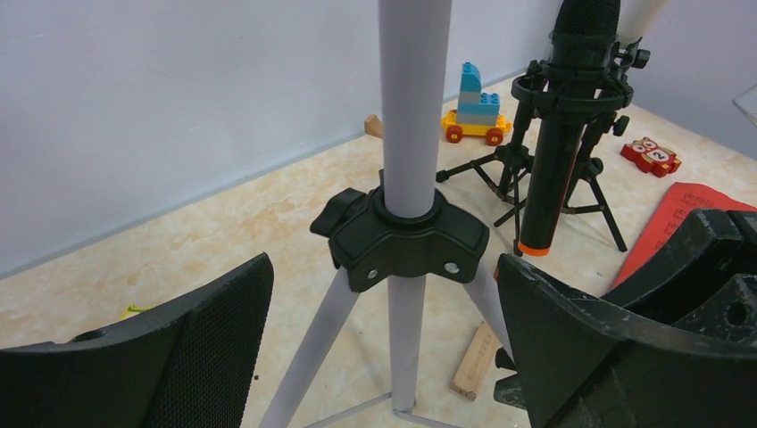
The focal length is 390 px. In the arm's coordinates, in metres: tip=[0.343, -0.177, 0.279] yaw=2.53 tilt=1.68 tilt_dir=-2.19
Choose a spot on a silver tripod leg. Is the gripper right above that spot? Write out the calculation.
Silver tripod leg: at (482, 287)
Spot straight below the gripper: (384, 264)
Error right in the image ~ 0.042 m
Error up in the image ~ 0.003 m
Image right, in the arm's axes = (cos(yaw), sin(yaw)) = (cos(2.53), sin(2.53)) = (-0.819, 0.574)
Image up, in the arm's axes = (-sin(yaw), cos(yaw)) = (-0.574, -0.819)
Move = error right * image right + error up * image up = 0.042 * (-0.819, 0.574) + 0.003 * (-0.574, -0.819) = (-0.036, 0.022) m
New position = tip + move = (0.343, -0.177) + (-0.036, 0.022) = (0.307, -0.155) m
Length of the move = sqrt((-0.036)**2 + 0.022**2) = 0.042 m
Lined up (within 0.02 m)? 0.042 >= 0.02, so no
